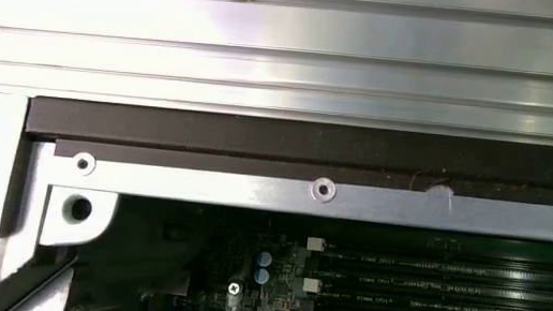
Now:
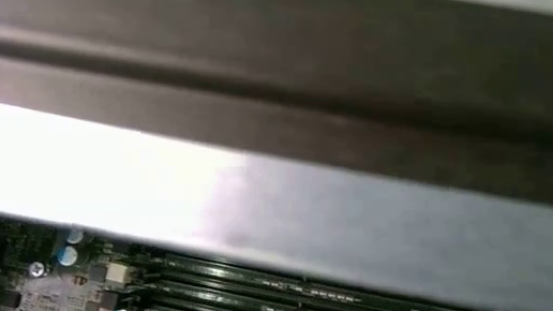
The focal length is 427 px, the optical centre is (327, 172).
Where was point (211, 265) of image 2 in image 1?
[369, 274]
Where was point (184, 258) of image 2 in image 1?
[347, 271]
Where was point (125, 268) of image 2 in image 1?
[317, 281]
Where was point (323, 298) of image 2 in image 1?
[456, 292]
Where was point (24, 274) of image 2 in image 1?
[223, 293]
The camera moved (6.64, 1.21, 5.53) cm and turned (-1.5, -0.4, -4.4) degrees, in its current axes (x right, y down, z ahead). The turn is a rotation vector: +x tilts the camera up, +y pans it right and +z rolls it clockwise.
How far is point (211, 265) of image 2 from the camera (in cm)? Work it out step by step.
Same point in image 1: (369, 274)
Lens distortion: small
With the camera's turn undone = (369, 274) rotated by (1.5, 0.4, 4.4) degrees = (364, 265)
Parallax in x = 364 - 211 = 153 px
Pixels from centre = 364 - 327 = 37 px
Depth = (focal length × move right - pixels from centre × move ahead) / parallax = (427 × 6.64 - 37 × 5.53) / 153 = (2835.28 - 204.61) / 153 = 2630.67 / 153 = 17.2 cm
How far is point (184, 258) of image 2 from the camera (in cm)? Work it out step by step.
Same point in image 1: (347, 271)
Lens distortion: small
With the camera's turn undone = (347, 271) rotated by (1.5, 0.4, 4.4) degrees = (343, 261)
Parallax in x = 343 - 184 = 159 px
Pixels from centre = 343 - 327 = 16 px
Depth = (focal length × move right - pixels from centre × move ahead) / parallax = (427 × 6.64 - 16 × 5.53) / 159 = (2835.28 - 88.48) / 159 = 2746.8 / 159 = 17.3 cm
